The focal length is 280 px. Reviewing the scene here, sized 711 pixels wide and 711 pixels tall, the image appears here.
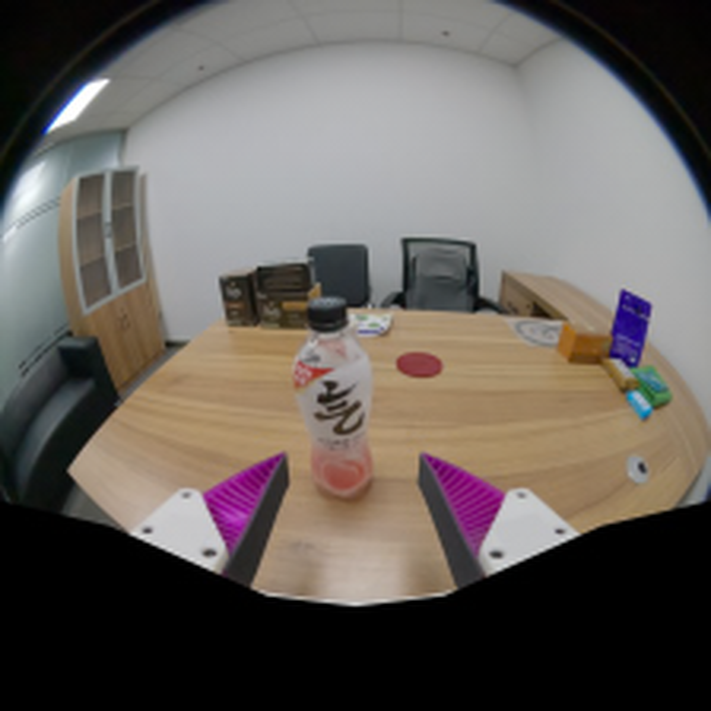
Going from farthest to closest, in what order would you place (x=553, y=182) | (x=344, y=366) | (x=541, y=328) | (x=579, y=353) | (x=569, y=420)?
1. (x=553, y=182)
2. (x=541, y=328)
3. (x=579, y=353)
4. (x=569, y=420)
5. (x=344, y=366)

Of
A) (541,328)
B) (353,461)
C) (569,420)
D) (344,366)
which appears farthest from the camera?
(541,328)

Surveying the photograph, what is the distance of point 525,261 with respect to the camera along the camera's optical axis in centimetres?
163.0

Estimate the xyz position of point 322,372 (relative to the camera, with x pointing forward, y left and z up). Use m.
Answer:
(0.199, 0.024, -0.013)

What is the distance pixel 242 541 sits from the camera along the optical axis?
0.243ft

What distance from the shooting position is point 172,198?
1.637m

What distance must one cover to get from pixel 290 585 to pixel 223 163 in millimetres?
2298

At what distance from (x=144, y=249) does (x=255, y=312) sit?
6.861 feet

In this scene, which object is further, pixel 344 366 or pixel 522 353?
pixel 522 353

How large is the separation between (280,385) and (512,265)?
72.65 inches

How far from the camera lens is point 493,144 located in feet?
4.152

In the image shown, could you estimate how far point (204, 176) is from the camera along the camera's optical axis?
155.5 cm

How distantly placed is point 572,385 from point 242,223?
207.8cm

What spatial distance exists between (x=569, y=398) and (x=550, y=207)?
166.7cm

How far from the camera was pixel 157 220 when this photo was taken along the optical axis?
1730 mm

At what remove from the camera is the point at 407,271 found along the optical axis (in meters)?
1.404

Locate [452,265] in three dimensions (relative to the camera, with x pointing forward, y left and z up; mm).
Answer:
(1259, -473, 440)

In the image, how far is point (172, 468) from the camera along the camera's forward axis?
0.296m

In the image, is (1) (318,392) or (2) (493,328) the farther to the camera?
(2) (493,328)

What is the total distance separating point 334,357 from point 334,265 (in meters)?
1.478

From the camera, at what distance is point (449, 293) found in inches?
50.12

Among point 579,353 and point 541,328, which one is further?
point 541,328

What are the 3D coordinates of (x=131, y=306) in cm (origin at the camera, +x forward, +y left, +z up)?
(171.0, 187.2, 40.3)
